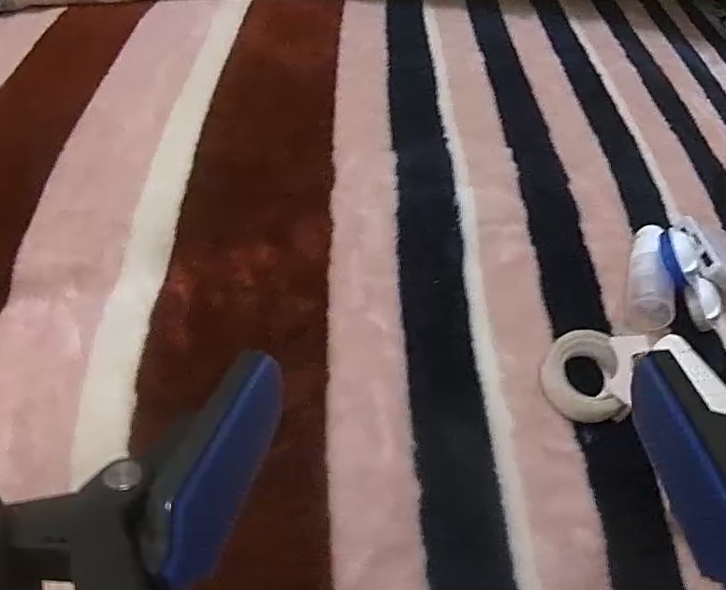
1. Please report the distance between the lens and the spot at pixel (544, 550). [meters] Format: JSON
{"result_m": 0.190}
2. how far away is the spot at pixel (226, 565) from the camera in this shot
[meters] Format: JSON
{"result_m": 0.177}
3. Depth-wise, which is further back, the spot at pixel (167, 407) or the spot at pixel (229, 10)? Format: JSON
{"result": "spot at pixel (229, 10)"}
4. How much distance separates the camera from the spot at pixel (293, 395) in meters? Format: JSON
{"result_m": 0.217}
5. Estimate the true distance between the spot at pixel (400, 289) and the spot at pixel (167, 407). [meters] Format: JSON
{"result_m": 0.112}
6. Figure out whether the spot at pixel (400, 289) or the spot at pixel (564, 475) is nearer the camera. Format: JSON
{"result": "spot at pixel (564, 475)"}
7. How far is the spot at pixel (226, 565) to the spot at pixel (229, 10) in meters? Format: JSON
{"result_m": 0.362}
